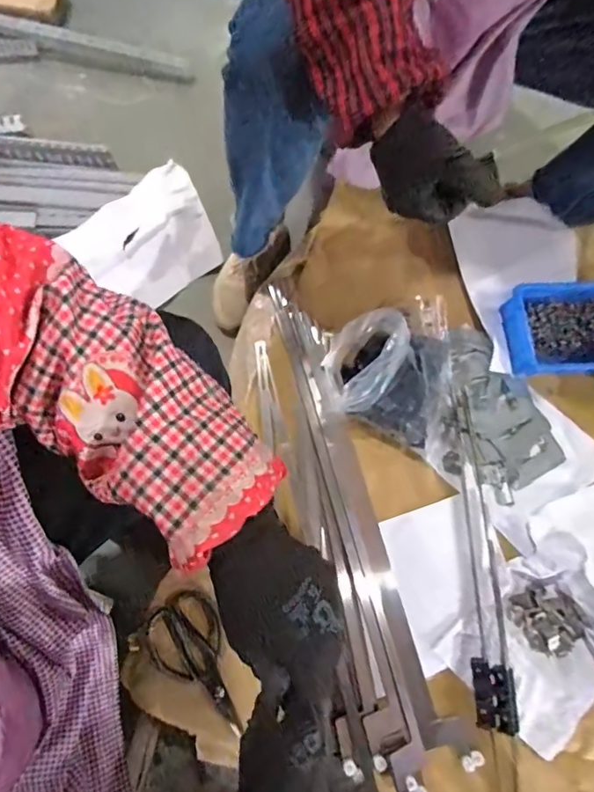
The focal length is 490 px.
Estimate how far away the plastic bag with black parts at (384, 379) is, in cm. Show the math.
Opposite edges: (328, 348), (436, 406)
Real size ≈ 17.5 cm
Size in the image = sqrt((436 - 328)^2 + (406 - 348)^2) = 123 px
Distance = focal length * real size / size in the image = 490 * 17.5 / 123 = 69.7 cm
